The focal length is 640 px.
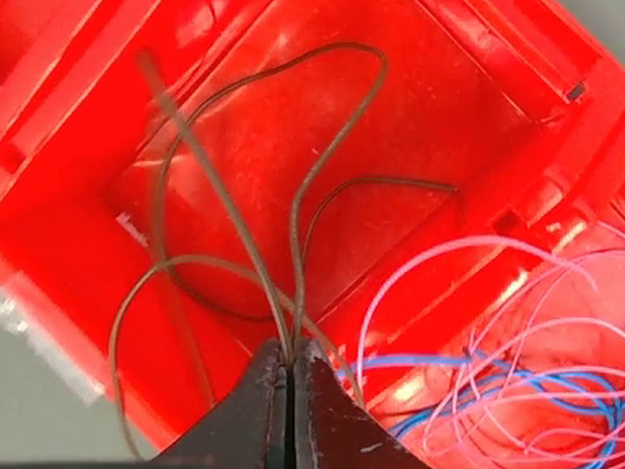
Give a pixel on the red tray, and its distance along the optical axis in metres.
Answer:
(542,61), 0.191 metres

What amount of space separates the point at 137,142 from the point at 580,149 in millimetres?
158

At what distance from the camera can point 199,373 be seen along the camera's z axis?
8.81 inches

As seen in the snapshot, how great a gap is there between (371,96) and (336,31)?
0.090ft

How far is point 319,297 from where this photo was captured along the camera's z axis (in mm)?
257

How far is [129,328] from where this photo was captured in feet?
0.694

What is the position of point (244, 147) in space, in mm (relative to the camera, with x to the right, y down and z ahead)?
(-27, -34, 252)

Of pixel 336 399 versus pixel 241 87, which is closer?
pixel 336 399

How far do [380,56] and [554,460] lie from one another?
0.557ft

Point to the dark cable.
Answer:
(295, 240)

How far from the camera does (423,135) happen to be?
242 millimetres

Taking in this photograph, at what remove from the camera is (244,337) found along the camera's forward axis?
0.266 meters

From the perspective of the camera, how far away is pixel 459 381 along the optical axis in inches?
9.67

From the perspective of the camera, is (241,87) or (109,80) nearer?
(109,80)

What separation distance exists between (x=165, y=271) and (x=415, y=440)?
123 mm

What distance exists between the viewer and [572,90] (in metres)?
0.190

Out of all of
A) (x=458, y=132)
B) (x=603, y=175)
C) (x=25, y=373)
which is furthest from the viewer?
(x=25, y=373)

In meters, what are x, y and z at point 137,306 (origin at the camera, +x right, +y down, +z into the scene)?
(-0.063, 0.026, 0.225)

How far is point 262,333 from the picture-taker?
0.265 meters
